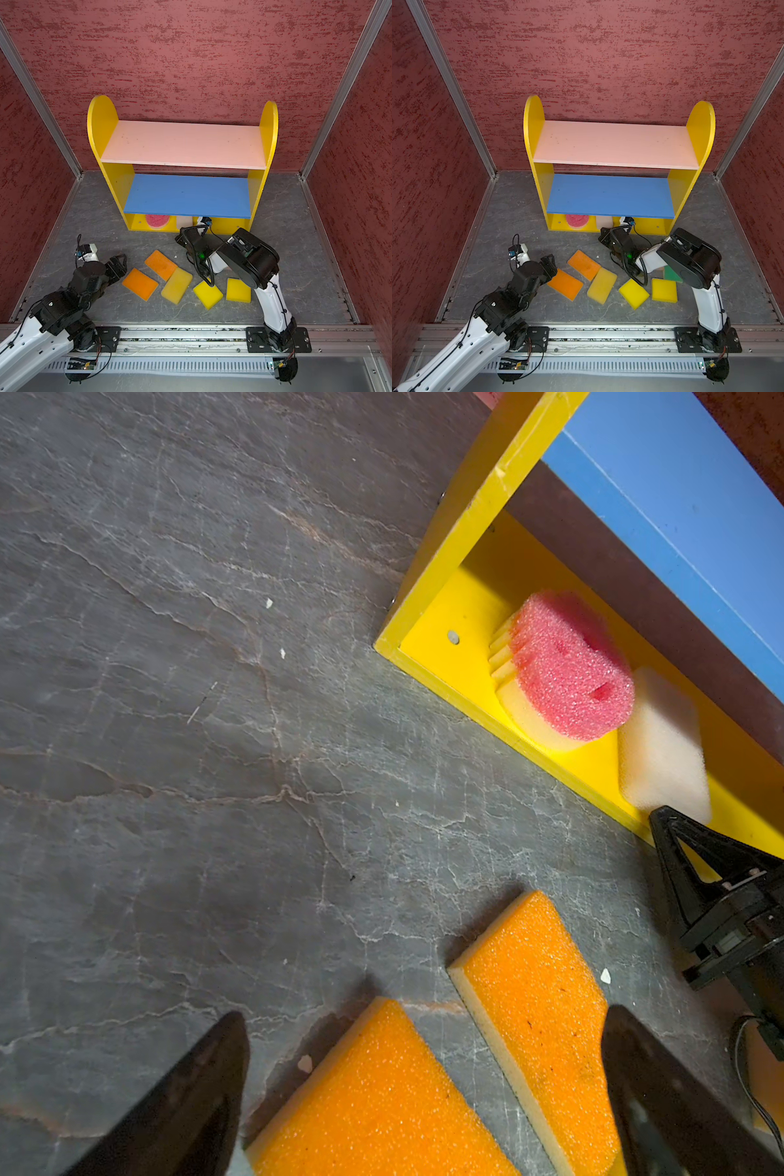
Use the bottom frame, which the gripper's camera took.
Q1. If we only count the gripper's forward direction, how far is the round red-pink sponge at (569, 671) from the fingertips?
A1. 21.8 centimeters

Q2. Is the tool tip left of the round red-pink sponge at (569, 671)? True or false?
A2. True

